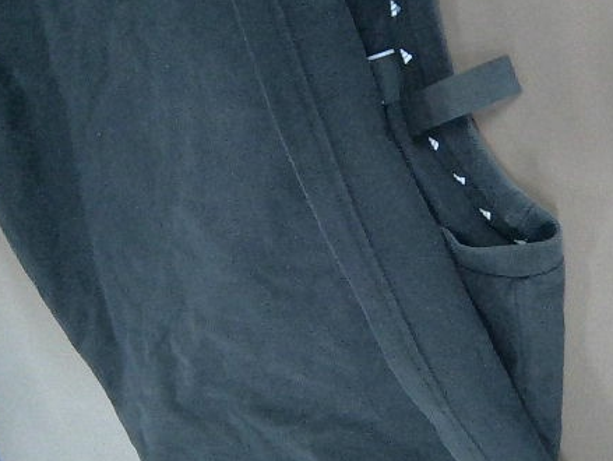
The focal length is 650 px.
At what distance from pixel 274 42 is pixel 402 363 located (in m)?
0.158

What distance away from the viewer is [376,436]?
343mm

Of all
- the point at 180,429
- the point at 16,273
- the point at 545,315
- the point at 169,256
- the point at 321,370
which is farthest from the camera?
the point at 16,273

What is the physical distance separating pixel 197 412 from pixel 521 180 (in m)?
0.256

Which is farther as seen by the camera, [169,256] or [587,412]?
[169,256]

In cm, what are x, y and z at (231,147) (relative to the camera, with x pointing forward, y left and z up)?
(33.2, 3.8, 4.2)

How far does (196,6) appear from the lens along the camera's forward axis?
12.51 inches

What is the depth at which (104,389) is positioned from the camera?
463mm

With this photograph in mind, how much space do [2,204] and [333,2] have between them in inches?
10.95

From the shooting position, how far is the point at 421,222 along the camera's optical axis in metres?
0.284

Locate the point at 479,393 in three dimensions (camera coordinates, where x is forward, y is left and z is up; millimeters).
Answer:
(291, -80, -75)

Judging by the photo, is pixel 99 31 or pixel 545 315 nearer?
pixel 545 315

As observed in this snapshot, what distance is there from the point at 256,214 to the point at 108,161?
4.43 inches

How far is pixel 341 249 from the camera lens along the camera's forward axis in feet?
0.981

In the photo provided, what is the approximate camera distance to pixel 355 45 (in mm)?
278

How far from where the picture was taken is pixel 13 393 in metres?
0.564

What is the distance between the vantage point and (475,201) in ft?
0.912

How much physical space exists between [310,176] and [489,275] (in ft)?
0.302

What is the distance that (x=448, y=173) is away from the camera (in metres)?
0.280

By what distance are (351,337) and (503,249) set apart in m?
0.096

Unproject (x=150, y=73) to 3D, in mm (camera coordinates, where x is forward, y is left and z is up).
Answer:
(350, 82, 82)

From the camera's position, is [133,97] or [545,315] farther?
[133,97]

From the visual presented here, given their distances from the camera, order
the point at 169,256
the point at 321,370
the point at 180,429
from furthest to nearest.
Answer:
1. the point at 180,429
2. the point at 169,256
3. the point at 321,370
